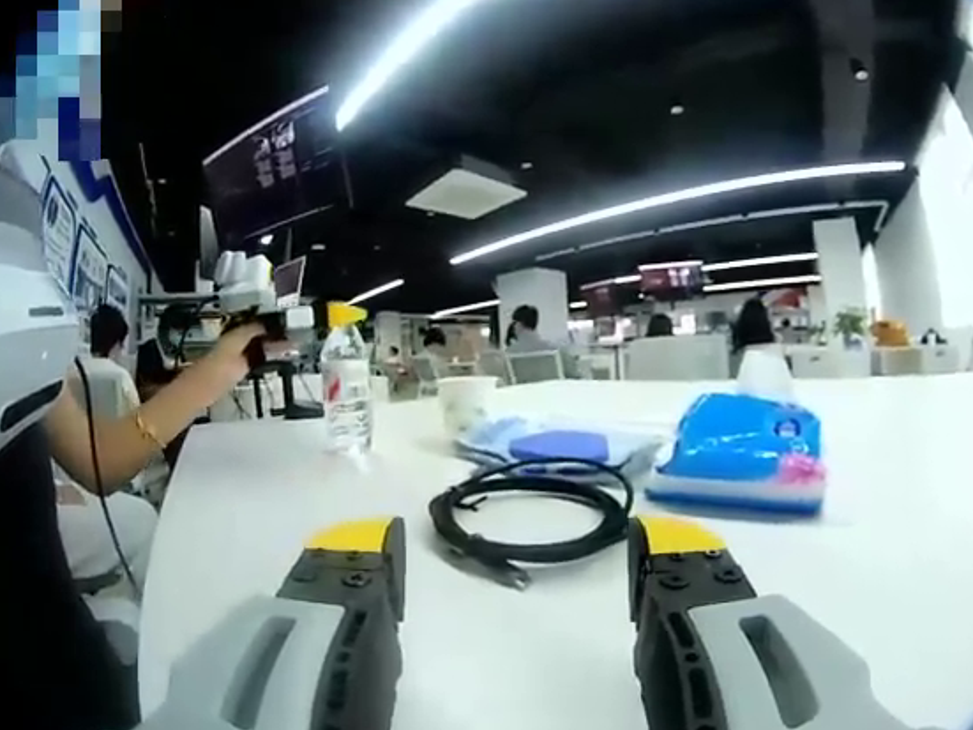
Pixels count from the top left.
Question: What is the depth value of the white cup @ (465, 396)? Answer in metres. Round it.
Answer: Approx. 0.43 m

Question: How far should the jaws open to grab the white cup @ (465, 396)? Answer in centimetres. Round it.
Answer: Approx. 5 cm

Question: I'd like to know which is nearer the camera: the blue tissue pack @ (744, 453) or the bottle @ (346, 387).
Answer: The blue tissue pack

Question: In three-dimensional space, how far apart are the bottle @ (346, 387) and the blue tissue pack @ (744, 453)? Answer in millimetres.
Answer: Approx. 411 mm

